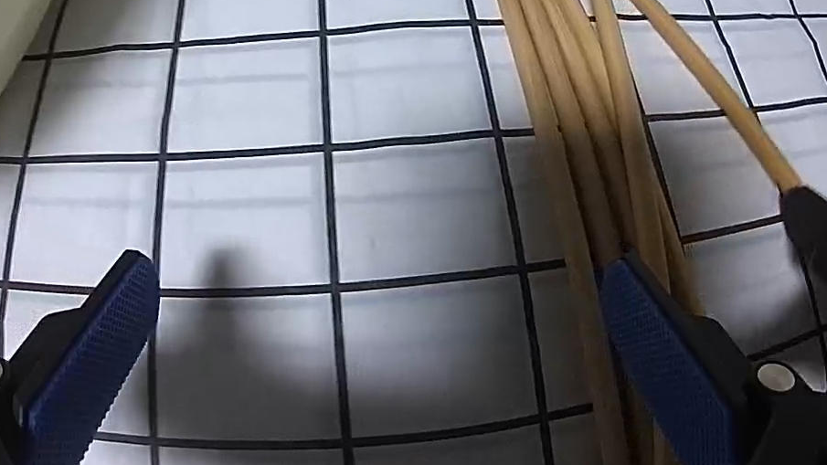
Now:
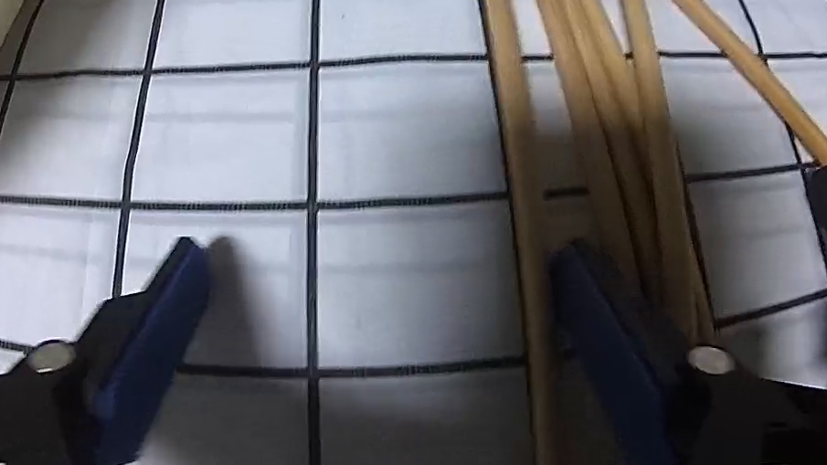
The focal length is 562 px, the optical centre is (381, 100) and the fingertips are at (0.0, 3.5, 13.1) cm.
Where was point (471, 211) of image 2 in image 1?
[464, 146]
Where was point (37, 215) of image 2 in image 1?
[80, 171]
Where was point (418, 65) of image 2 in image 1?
[413, 30]
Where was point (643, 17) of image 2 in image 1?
out of view
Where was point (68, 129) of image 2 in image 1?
[106, 96]
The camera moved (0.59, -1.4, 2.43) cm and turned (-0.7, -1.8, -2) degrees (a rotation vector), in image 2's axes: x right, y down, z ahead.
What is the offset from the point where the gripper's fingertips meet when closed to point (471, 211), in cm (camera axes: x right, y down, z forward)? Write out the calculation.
Same point in image 1: (464, 146)
Lens distortion: small
Corrected for the turn = (464, 146) rotated by (0.7, 1.8, 2) degrees = (480, 143)
Shift in y = 143 − 211 = -68 px
Pixels from centre = 143 − 100 = 43 px
Depth = (focal length × move down − pixels from centre × move ahead) / shift = (562 × (-1.4) − 43 × 2.43) / (-68) = (-786.8 − 104.49) / (-68) = -891.29 / (-68) = 13.1 cm
Right of the camera = (x − centre x) × depth / focal length = (471 − 381) × 13.1 / 562 = 2.1 cm
Down from the camera = (y − centre y) × depth / focal length = (211 − 100) × 13.1 / 562 = 2.6 cm
From the fingertips = (right, down, depth) − fingertips = (2.1, 2.6, 13.1) − (0.0, 3.5, 13.1) = (2.1, -0.9, 0.0) cm
Would the fingertips close on that exact spot? maybe
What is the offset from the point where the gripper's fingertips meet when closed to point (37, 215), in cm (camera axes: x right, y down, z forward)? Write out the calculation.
Same point in image 1: (80, 171)
Lens distortion: too large to triangulate
Depth by eye ≈ 12.5 cm
Right of the camera ≈ -9.0 cm
Down from the camera ≈ 3.0 cm
From the fingertips = (right, down, depth) − fingertips = (-9.0, 3.0, 12.5) − (0.0, 3.5, 13.1) = (-9.0, -0.5, -0.6) cm
Would the fingertips close on that exact spot? no
